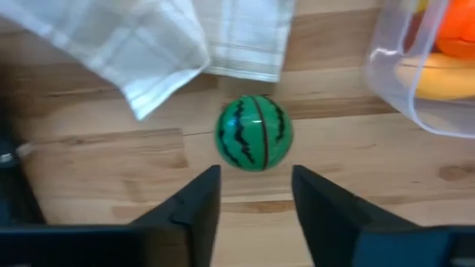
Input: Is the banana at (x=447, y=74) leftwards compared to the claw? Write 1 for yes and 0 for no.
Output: 0
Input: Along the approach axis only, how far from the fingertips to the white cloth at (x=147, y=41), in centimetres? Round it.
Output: 9 centimetres
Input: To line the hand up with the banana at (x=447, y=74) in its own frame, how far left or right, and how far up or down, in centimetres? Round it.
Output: 14 centimetres to the right, then 4 centimetres up
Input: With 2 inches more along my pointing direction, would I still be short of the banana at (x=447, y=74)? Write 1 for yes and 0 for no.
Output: 1
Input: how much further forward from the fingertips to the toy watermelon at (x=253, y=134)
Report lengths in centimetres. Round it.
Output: 6 centimetres
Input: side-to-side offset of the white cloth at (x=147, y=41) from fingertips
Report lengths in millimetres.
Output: 77 millimetres to the left
